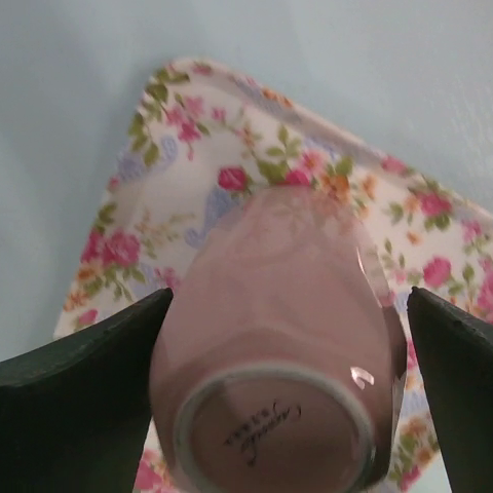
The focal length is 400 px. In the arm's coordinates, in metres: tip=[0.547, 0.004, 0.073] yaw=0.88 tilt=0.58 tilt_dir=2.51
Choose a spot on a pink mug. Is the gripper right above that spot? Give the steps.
Pink mug: at (279, 353)
Going straight down, the gripper lands at: (291, 297)
Gap right in the picture ≈ 0.002 m
Gap up in the picture ≈ 0.018 m (measured in the arm's xy plane; from this camera angle, the point appears below the landing spot)
Picture right, in the arm's axes = (cos(yaw), sin(yaw)) = (cos(0.88), sin(0.88)) = (0.637, 0.771)
Picture up, in the arm's axes = (-sin(yaw), cos(yaw)) = (-0.771, 0.637)
Move = gap right * picture right + gap up * picture up = 0.002 * (0.637, 0.771) + 0.018 * (-0.771, 0.637) = (-0.013, 0.013) m
New position = tip + move = (0.547, 0.004) + (-0.013, 0.013) = (0.534, 0.017) m
Length of the move = sqrt((-0.013)^2 + 0.013^2) = 0.018 m
Lined up (within 0.02 m)? 0.018 < 0.02, so yes
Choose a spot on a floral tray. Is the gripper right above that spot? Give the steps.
Floral tray: at (214, 136)
Going straight down, the gripper lands at: (291, 297)
Gap right in the picture ≈ -0.036 m
Gap up in the picture ≈ 0.057 m
Picture right, in the arm's axes = (cos(yaw), sin(yaw)) = (cos(0.88), sin(0.88)) = (0.637, 0.771)
Picture up, in the arm's axes = (-sin(yaw), cos(yaw)) = (-0.771, 0.637)
Move = gap right * picture right + gap up * picture up = -0.036 * (0.637, 0.771) + 0.057 * (-0.771, 0.637) = (-0.067, 0.009) m
New position = tip + move = (0.547, 0.004) + (-0.067, 0.009) = (0.480, 0.013) m
Length of the move = sqrt((-0.067)^2 + 0.009^2) = 0.068 m
Lined up (within 0.02 m)? 0.068 >= 0.02, so no
